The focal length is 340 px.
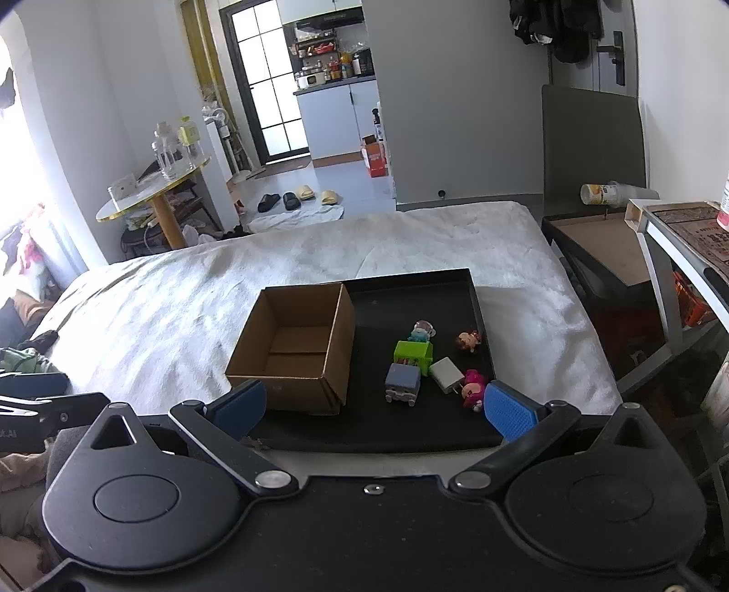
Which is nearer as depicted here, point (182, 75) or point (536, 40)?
point (536, 40)

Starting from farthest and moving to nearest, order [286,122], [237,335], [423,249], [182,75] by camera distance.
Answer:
[286,122] → [182,75] → [423,249] → [237,335]

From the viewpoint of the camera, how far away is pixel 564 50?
947mm

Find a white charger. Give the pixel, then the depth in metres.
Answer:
(448, 374), 0.488 metres

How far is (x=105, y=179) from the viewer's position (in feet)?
4.78

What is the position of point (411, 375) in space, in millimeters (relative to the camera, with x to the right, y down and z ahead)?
(52, 106, 467)

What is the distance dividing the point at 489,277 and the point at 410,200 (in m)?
1.36

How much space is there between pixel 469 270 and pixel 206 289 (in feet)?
2.23

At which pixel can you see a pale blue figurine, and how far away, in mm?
(422,332), 555 mm

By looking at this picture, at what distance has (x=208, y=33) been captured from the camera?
2.42 meters

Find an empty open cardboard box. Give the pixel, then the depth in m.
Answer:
[296, 346], 0.591 m

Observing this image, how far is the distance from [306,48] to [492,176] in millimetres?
2383

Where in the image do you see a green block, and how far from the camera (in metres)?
[413, 355], 0.488 metres

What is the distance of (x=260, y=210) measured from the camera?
2.39m

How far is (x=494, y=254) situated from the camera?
0.72 metres

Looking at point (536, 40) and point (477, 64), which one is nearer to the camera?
point (536, 40)

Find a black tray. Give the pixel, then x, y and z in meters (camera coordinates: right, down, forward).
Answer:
(401,296), at (0.054, -0.007, 0.659)

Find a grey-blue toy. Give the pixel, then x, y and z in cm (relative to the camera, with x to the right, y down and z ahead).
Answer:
(402,383), at (4.0, 11.5, 46.1)

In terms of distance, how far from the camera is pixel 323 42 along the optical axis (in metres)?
2.57

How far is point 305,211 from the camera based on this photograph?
2.19 metres

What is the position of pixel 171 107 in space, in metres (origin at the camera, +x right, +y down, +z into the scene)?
(-1.226, -1.165, 1.538)

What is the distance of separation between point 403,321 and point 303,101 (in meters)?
2.81

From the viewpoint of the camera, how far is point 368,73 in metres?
2.62
